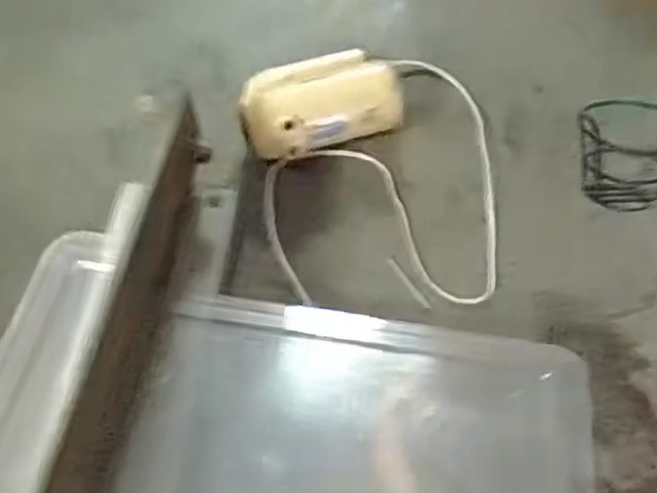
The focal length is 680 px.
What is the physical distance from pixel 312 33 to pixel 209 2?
0.431ft

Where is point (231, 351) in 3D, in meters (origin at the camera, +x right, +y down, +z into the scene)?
(-0.085, 0.093, 0.599)

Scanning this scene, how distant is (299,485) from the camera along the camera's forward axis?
559 millimetres

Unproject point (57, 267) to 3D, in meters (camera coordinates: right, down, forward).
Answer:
(-0.221, 0.017, 0.555)

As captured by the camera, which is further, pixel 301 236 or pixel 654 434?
pixel 301 236

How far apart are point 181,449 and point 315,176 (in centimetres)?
30.6

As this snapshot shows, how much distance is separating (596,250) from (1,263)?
0.613 meters

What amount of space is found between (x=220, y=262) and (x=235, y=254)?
4.5cm

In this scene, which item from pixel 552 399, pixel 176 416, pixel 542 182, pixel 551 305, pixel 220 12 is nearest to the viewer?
pixel 552 399

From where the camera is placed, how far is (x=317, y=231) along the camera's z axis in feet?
2.203

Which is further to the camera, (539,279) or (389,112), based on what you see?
(389,112)

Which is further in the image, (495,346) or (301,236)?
(301,236)

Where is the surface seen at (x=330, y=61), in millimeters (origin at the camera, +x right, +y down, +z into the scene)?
(2, -206, 758)

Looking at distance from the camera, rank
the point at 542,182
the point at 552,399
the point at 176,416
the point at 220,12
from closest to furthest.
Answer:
the point at 552,399 < the point at 176,416 < the point at 542,182 < the point at 220,12

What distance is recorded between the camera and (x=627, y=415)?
58.1cm

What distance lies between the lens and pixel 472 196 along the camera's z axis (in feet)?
2.282

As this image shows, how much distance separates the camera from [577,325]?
619 mm

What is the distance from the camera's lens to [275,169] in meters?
0.721

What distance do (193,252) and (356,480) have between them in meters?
0.253

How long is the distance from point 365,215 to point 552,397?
0.254m

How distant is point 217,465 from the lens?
1.844 ft

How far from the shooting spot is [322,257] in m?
0.656

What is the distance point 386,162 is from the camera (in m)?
0.739
